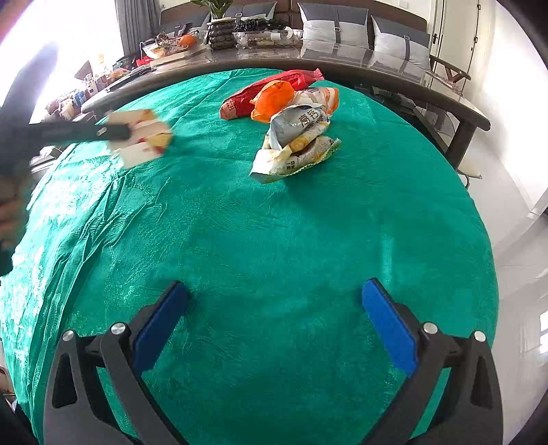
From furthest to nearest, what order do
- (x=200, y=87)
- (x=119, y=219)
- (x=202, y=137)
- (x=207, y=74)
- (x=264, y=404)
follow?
(x=207, y=74), (x=200, y=87), (x=202, y=137), (x=119, y=219), (x=264, y=404)

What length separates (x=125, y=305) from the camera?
0.101 meters

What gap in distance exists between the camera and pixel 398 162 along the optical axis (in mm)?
177

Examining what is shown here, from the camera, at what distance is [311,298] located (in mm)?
108

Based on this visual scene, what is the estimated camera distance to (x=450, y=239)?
125 mm

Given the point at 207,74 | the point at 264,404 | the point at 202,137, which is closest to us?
the point at 264,404

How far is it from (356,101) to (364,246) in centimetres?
25.7

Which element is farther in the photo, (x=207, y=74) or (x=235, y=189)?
(x=207, y=74)

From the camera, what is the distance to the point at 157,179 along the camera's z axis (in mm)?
165

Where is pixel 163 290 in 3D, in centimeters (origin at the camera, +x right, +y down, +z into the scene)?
(-6.5, 3.8, 10.9)

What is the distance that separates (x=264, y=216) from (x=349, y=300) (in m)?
0.075

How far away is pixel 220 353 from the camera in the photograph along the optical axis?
0.296 ft

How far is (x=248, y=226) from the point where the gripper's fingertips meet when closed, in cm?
4.1

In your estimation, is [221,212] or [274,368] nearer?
[274,368]

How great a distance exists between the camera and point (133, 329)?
6.4 centimetres

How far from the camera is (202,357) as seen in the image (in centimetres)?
8.8

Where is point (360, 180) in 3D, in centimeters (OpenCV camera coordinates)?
(7.1, -3.8, 15.9)

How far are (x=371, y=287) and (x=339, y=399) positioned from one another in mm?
62

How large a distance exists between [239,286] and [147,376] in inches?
3.09

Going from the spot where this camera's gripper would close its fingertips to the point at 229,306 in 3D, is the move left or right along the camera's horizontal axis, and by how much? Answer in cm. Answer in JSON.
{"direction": "left", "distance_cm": 2.5}

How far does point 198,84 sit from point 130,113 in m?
0.261

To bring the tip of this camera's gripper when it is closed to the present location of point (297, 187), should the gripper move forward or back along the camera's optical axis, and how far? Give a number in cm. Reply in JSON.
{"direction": "forward", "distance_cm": 2.5}

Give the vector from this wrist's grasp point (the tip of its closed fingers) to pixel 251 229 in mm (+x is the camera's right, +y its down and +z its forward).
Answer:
(-15, -35, 4)

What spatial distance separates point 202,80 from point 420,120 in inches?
31.17

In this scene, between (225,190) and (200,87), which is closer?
(225,190)

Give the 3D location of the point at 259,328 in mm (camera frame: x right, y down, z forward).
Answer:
(-7, 52, 99)

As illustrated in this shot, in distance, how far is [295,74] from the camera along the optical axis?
0.581ft
